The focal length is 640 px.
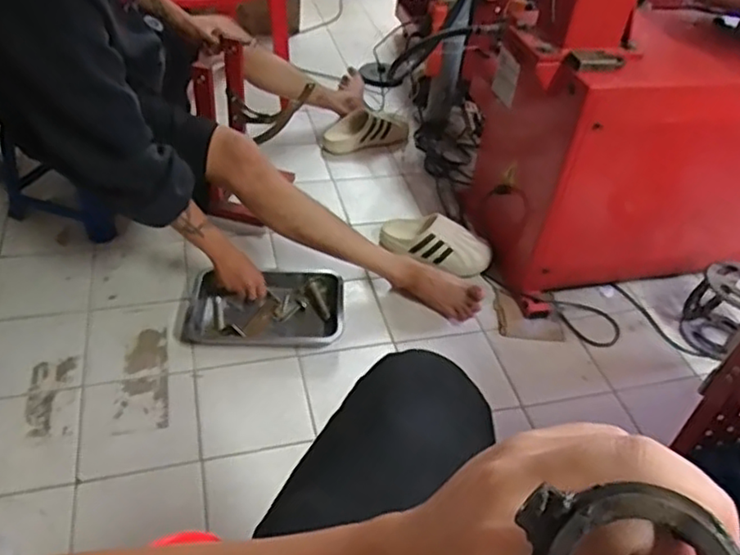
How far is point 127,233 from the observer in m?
1.432

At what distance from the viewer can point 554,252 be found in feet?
4.500

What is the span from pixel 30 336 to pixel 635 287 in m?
1.270

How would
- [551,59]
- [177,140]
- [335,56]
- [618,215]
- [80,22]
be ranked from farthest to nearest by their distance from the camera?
[335,56] → [618,215] → [177,140] → [551,59] → [80,22]

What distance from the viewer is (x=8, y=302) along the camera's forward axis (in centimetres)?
127.7

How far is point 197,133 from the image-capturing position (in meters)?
1.291

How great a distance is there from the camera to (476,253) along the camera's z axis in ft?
4.619

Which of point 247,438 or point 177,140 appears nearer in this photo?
point 247,438

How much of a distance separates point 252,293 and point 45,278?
1.493 feet

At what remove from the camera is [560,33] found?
108.5 centimetres

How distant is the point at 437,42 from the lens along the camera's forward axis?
1655mm

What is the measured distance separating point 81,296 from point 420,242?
71.9 cm

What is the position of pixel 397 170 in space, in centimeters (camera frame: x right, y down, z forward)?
(7.3, -28.4, 170.4)

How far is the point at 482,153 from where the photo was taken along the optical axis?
1533 mm

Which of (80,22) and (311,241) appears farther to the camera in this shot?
(311,241)

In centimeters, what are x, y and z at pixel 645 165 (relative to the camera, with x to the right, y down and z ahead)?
(64.3, -26.1, 149.5)

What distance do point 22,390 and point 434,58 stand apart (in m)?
1.233

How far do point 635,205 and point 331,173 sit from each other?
762mm

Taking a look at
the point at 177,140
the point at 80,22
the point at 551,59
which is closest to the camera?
the point at 80,22

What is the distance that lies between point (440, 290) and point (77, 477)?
0.743m

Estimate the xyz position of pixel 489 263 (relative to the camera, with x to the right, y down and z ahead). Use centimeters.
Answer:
(26.9, -3.2, 143.7)

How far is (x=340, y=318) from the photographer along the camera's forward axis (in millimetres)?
1294

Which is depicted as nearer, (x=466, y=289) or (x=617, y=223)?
(x=466, y=289)
